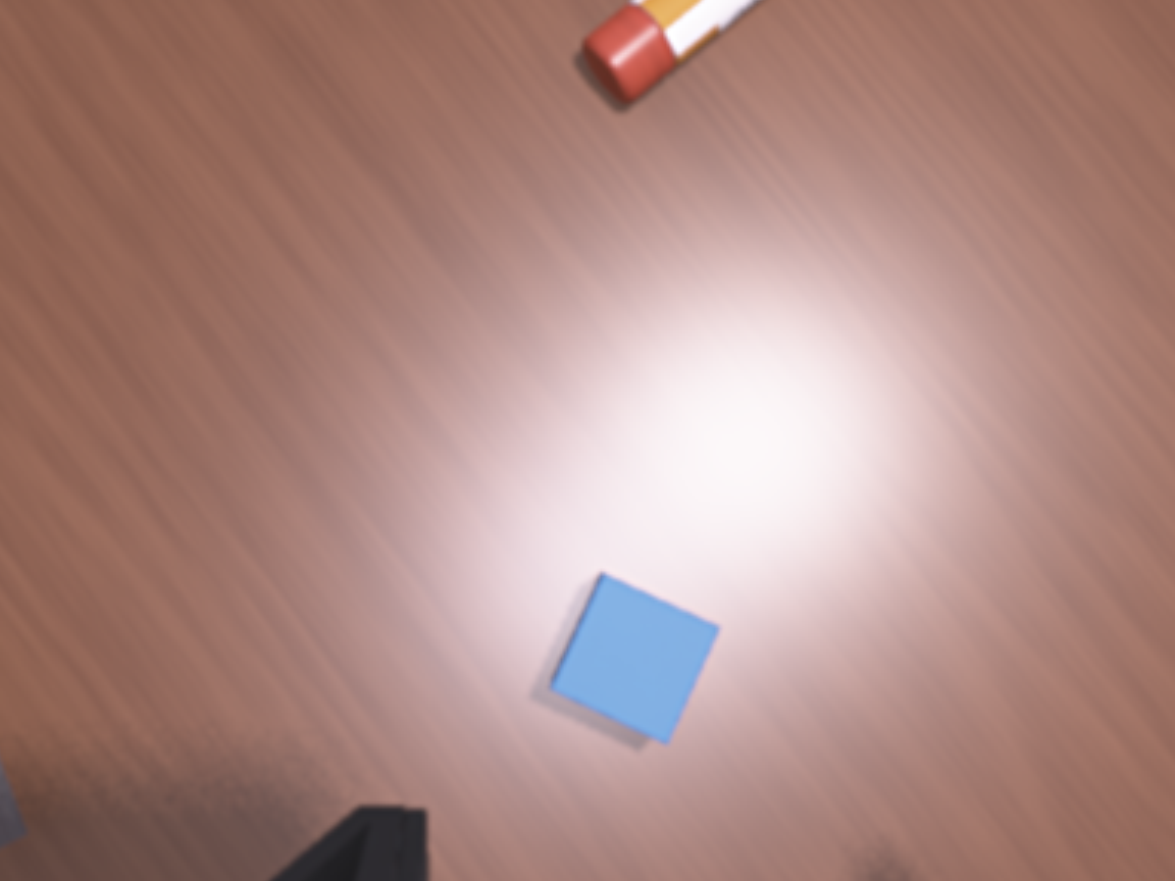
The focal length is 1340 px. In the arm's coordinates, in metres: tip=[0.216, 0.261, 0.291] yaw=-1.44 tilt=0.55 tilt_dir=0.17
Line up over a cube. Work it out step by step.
Cube: pixel (634, 659)
Where the gripper would land: (741, 650)
Error right in the image ≈ -0.025 m
Error up in the image ≈ 0.000 m
Image right, in the arm's axes = (cos(yaw), sin(yaw)) = (cos(-1.44), sin(-1.44)) = (0.130, -0.991)
Image up, in the arm's axes = (-sin(yaw), cos(yaw)) = (0.991, 0.130)
Move = error right · image right + error up · image up = -0.025 · (0.130, -0.991) + 0.000 · (0.991, 0.130) = (-0.003, 0.025) m
Goal = tip + move = (0.216, 0.261) + (-0.003, 0.025) = (0.213, 0.286) m
Length of the move = √((-0.003)² + 0.025²) = 0.025 m
Lined up to begin with (within 0.02 m)? 0.025 ≥ 0.02, so no
